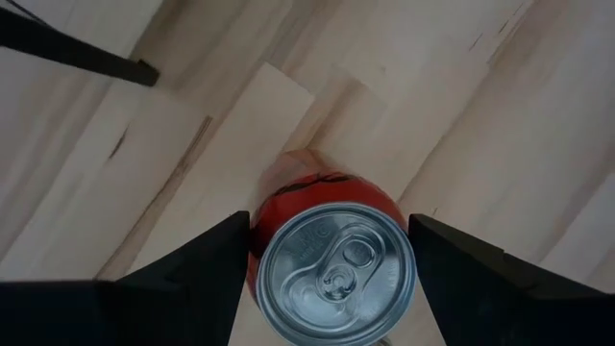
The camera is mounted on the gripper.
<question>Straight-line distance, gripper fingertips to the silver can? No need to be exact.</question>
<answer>2 cm</answer>
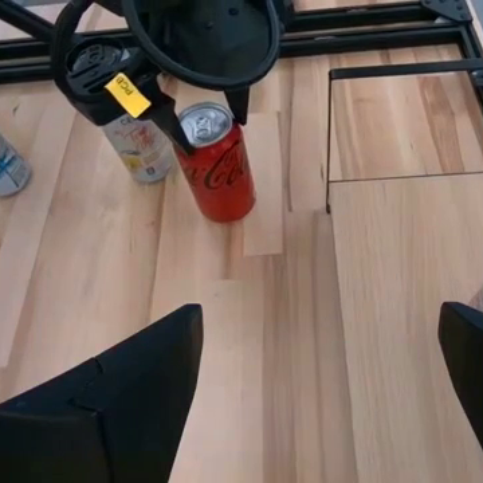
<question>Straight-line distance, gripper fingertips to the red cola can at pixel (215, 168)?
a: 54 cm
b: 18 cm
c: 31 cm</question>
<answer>c</answer>
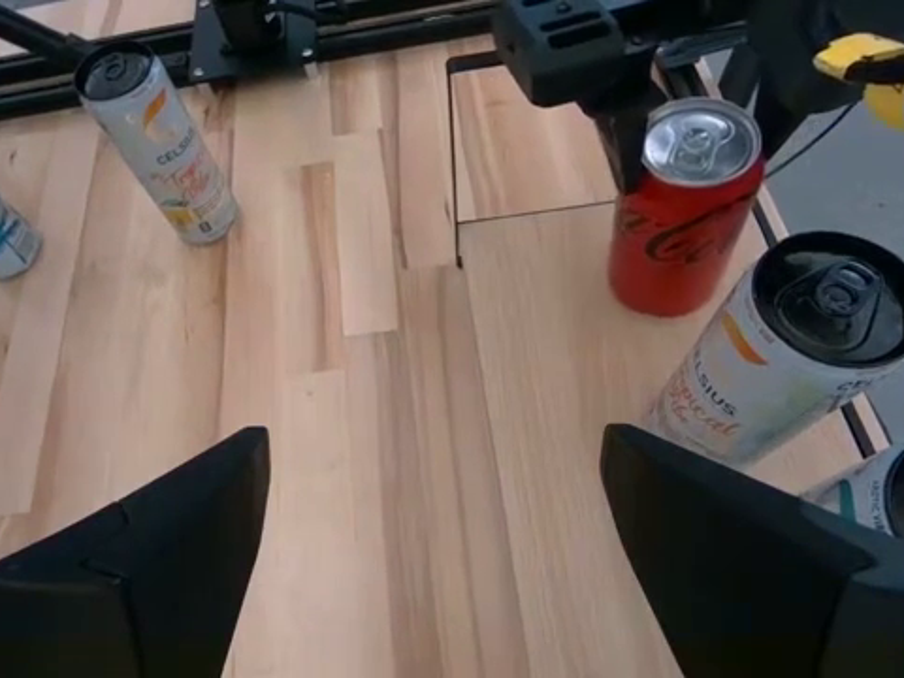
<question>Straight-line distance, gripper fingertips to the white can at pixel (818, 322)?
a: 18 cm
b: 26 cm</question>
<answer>a</answer>
